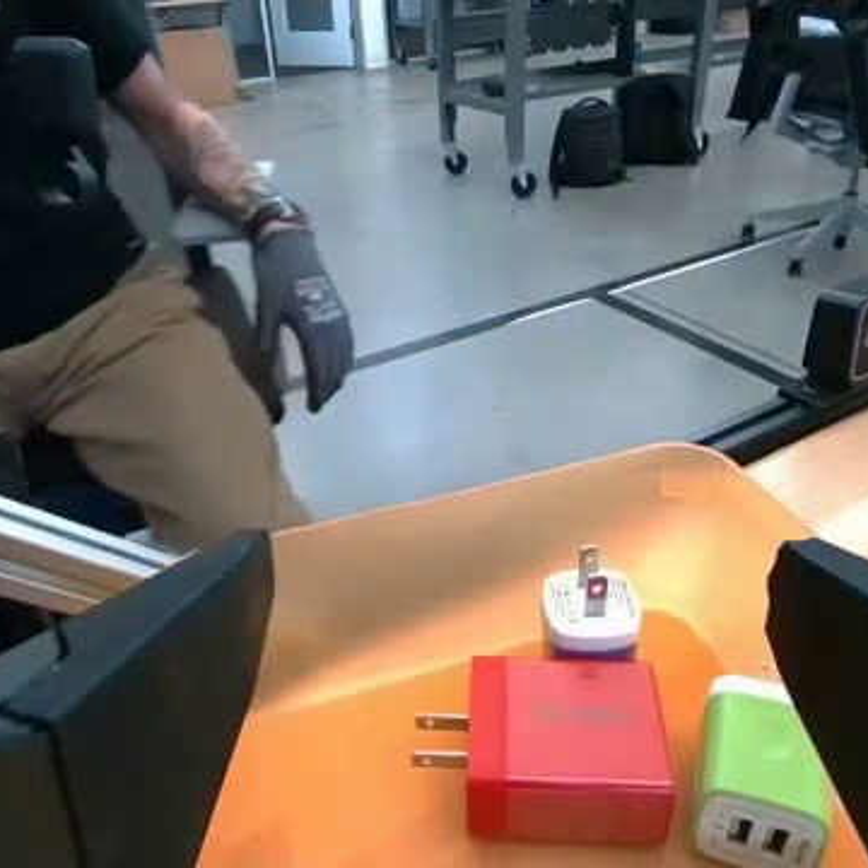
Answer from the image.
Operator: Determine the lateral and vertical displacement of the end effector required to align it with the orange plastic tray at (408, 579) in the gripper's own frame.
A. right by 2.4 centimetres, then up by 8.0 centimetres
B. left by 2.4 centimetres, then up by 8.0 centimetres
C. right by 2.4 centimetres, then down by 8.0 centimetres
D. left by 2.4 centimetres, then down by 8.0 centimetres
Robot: D. left by 2.4 centimetres, then down by 8.0 centimetres
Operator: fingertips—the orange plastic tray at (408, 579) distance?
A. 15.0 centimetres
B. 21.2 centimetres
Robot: A. 15.0 centimetres
